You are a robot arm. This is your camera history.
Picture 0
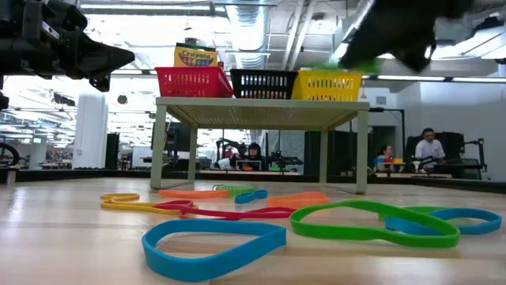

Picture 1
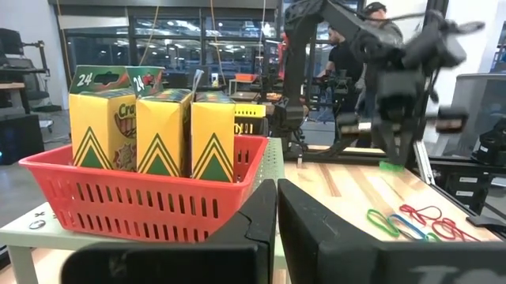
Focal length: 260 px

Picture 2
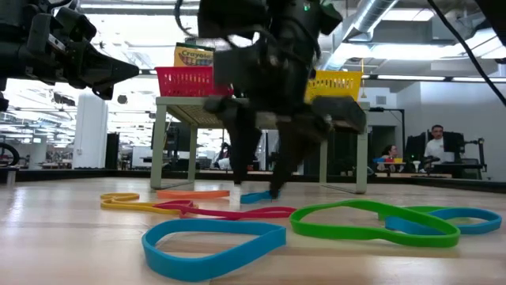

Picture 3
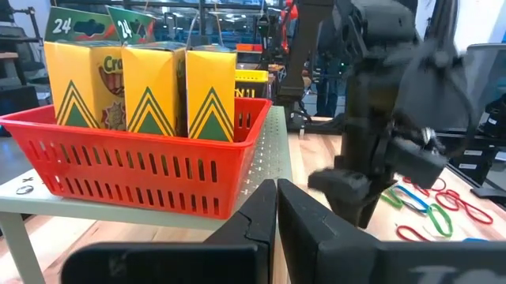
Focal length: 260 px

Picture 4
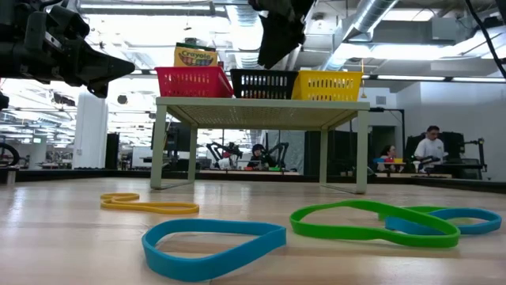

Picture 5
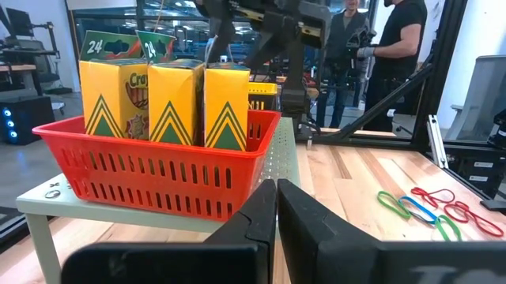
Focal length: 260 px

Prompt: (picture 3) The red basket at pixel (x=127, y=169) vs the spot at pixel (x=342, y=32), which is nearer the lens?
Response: red basket at pixel (x=127, y=169)

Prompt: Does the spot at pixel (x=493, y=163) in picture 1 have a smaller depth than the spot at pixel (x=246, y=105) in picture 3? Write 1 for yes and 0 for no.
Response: 0

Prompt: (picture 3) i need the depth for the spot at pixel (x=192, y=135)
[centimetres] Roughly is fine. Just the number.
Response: 15

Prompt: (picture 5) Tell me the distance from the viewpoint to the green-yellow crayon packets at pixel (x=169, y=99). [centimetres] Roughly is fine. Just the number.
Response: 15

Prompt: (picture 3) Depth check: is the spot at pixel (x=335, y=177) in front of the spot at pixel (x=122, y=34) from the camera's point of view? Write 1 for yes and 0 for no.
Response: 0

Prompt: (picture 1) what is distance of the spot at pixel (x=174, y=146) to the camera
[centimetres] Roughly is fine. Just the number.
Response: 16

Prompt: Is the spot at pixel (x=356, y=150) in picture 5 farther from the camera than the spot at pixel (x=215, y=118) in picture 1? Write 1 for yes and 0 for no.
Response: 1

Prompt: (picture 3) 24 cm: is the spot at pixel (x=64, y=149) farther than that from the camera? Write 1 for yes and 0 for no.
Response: 0

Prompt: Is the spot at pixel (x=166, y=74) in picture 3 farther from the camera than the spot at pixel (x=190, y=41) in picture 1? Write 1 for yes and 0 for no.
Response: 0

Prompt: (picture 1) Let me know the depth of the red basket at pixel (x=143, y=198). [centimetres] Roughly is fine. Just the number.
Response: 16

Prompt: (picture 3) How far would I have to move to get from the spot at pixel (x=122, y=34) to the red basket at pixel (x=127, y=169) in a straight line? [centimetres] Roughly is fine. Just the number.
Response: 8

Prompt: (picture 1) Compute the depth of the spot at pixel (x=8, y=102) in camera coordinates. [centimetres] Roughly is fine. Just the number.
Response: 350

